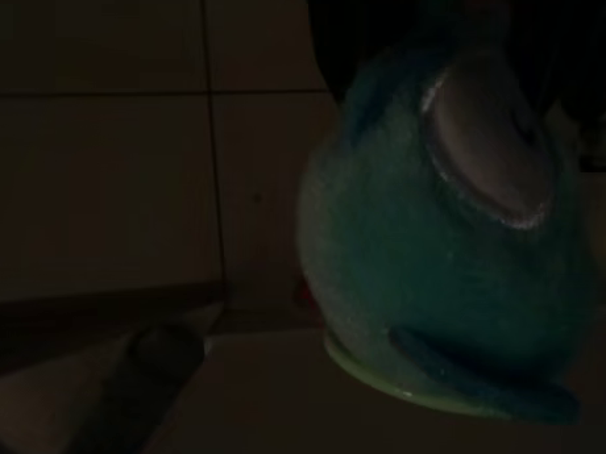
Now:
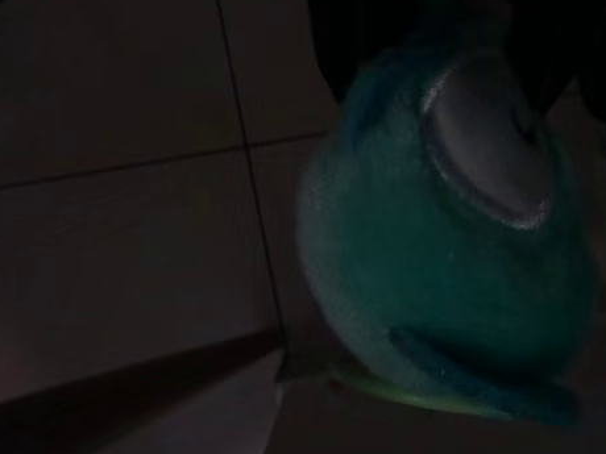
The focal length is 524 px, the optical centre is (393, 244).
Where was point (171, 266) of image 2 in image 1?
[118, 204]
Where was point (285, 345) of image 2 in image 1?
[225, 300]
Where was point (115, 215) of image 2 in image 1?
[64, 143]
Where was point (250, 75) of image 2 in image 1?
[223, 19]
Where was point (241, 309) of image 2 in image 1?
[185, 258]
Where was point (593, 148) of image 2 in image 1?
[562, 146]
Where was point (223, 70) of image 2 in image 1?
[195, 9]
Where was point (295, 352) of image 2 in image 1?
[235, 308]
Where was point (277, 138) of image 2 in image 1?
[243, 89]
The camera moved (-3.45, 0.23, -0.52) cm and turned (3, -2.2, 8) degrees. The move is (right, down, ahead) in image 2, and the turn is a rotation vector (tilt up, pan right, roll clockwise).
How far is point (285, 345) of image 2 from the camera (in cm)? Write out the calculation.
Match in image 1: (225, 300)
Lens distortion: small
Corrected for the turn = (225, 300) rotated by (-3, 2.2, -8) degrees = (257, 349)
Shift in x = 257 - 285 = -28 px
Pixels from centre = 257 - 393 = -136 px
Depth = (focal length * move right - pixels from centre * move ahead) / shift = (524 * (-3.45) - (-136) * (-0.52)) / (-28) = (-1807.8 - 70.72) / (-28) = -1878.52 / (-28) = 67.1 cm
